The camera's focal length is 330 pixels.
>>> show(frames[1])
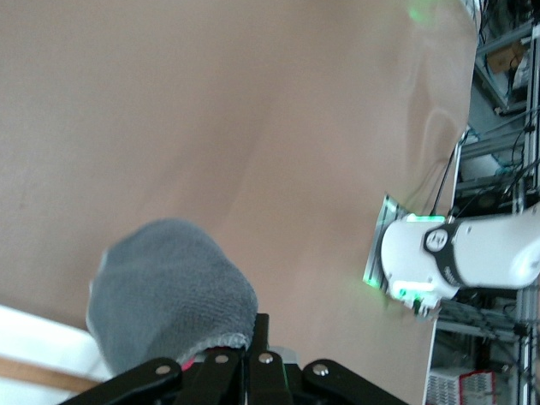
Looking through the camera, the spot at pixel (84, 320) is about 14.4 inches away.
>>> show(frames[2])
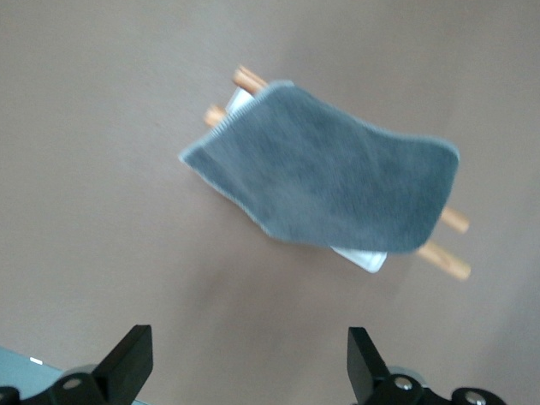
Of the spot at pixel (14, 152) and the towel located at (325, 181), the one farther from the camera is the spot at pixel (14, 152).
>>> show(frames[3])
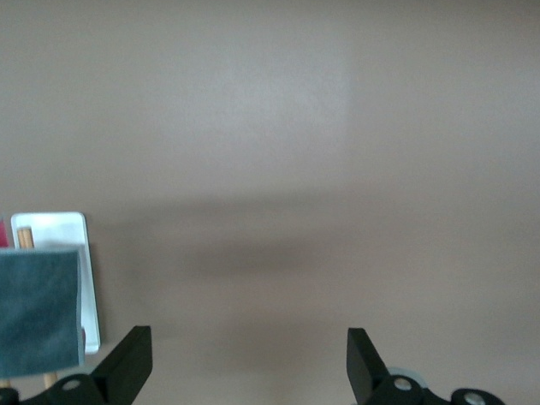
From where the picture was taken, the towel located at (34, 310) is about 16.7 inches away.
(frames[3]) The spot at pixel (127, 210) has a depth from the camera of 20.7 inches.
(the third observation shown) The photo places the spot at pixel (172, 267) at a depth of 21.6 inches.
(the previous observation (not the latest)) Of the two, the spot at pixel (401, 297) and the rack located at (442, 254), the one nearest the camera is the rack located at (442, 254).
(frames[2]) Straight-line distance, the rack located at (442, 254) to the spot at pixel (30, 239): 15.3 inches.
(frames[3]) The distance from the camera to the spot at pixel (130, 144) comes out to 20.0 inches.
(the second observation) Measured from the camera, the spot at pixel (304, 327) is 15.1 inches away.
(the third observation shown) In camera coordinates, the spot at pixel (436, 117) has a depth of 20.8 inches.
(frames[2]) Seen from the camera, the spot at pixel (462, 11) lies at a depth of 15.2 inches.
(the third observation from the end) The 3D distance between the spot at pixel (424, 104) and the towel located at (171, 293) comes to 34.8 inches.
